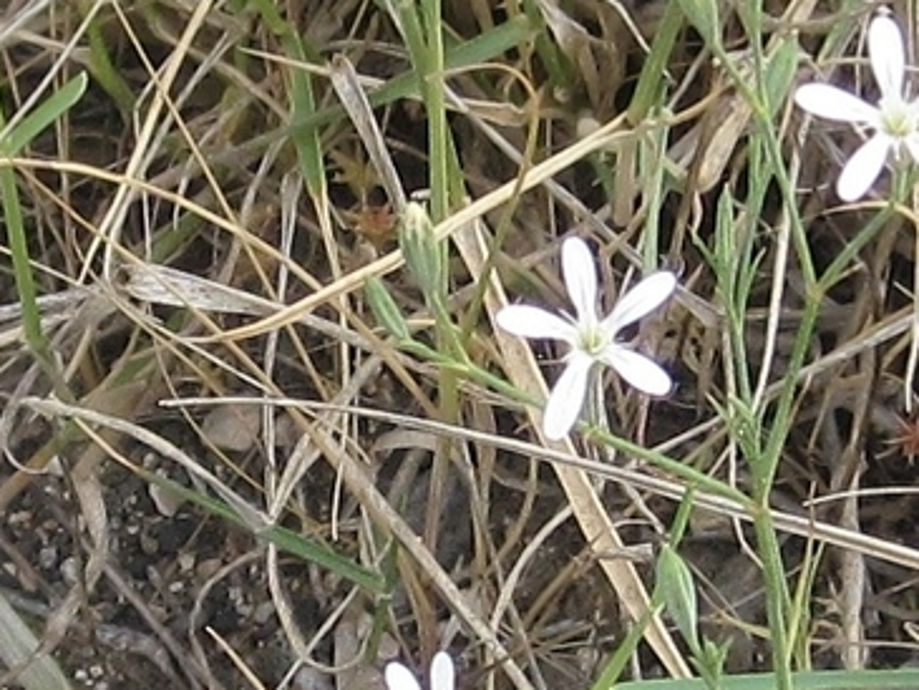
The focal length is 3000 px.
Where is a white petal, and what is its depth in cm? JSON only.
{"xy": [834, 104], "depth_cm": 32.6}
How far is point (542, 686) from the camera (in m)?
0.425
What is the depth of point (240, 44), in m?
0.442
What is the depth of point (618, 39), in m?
0.441
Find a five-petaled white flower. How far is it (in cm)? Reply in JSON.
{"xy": [590, 336], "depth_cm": 33.9}
